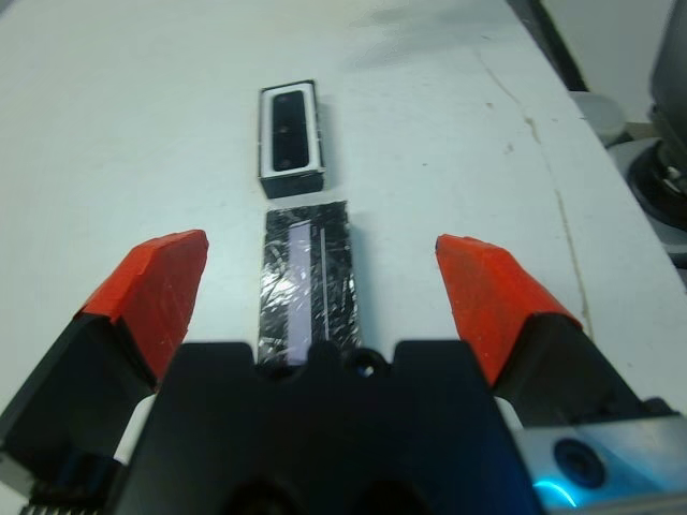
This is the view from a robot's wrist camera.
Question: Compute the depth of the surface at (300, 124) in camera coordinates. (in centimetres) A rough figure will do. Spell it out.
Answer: Twenty-five centimetres

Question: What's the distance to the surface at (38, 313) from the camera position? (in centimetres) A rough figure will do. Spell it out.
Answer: Twenty-two centimetres

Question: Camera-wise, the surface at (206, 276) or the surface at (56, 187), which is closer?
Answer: The surface at (206, 276)

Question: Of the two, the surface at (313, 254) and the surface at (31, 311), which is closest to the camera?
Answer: The surface at (313, 254)

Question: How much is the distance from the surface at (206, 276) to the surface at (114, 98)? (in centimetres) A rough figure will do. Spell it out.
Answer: Twenty-five centimetres

